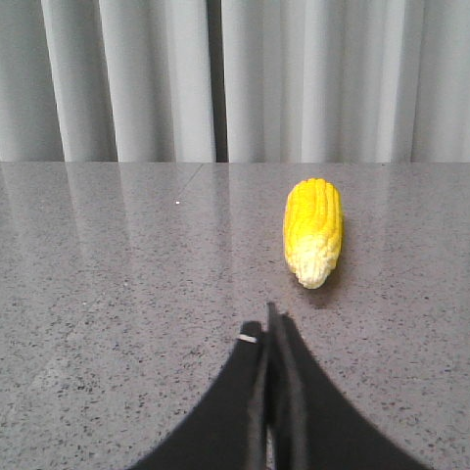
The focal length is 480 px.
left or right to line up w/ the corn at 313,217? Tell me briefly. Looks like right.
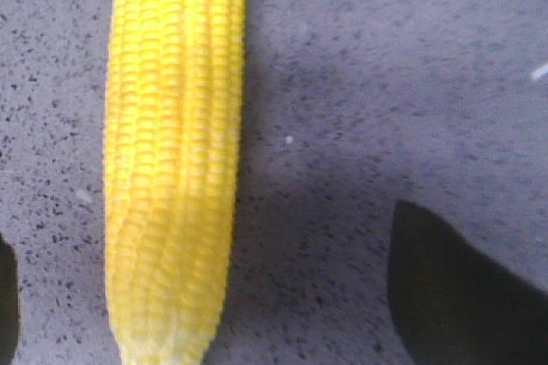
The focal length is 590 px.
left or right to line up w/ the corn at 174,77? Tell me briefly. Looks like left.
